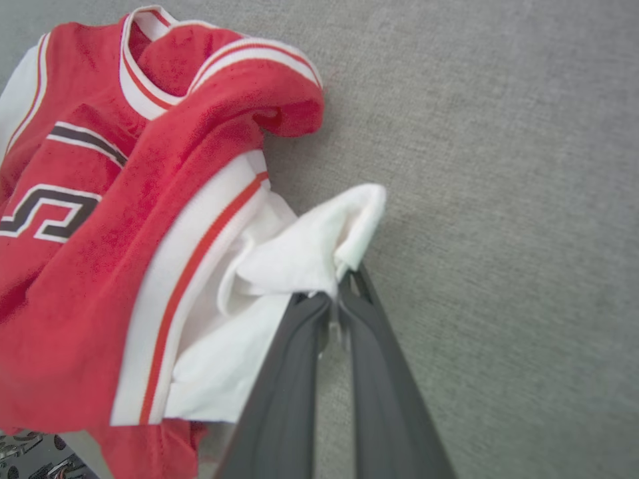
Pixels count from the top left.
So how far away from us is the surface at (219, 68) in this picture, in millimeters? Its depth is about 120 mm.
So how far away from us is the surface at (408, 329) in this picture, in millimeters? Its depth is about 127 mm.
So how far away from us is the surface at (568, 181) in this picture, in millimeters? Its depth is about 119 mm.
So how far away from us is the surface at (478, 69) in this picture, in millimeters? Its depth is about 139 mm.
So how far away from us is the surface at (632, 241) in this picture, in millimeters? Its depth is about 109 mm.
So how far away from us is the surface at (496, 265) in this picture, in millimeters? Its depth is about 121 mm.
